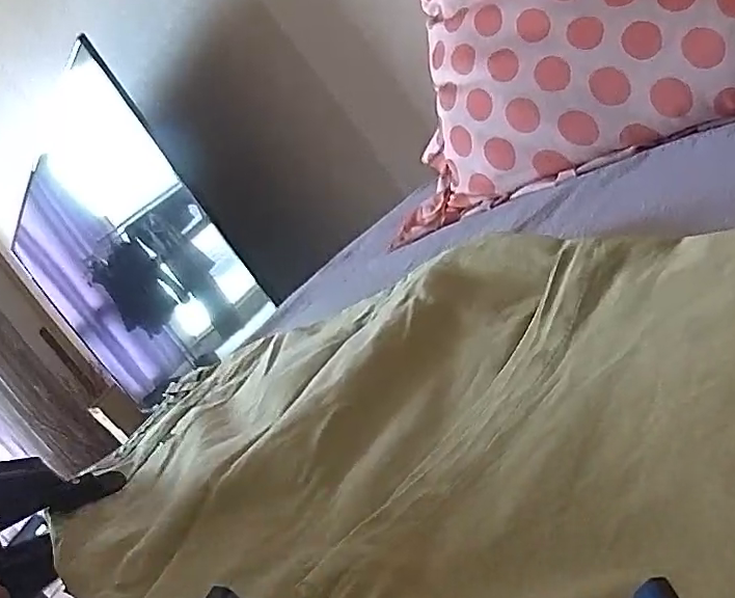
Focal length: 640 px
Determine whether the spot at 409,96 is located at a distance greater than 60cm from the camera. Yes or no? Yes.
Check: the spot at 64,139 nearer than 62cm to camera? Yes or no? No.
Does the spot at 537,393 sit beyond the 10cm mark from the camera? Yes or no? Yes.
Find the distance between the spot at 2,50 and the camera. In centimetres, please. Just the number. 143.7
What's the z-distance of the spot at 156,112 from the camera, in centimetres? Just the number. 115.9
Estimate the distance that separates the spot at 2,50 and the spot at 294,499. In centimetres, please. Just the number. 171.2
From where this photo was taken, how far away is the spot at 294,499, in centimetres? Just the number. 26.0
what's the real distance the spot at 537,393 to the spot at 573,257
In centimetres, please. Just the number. 8.8
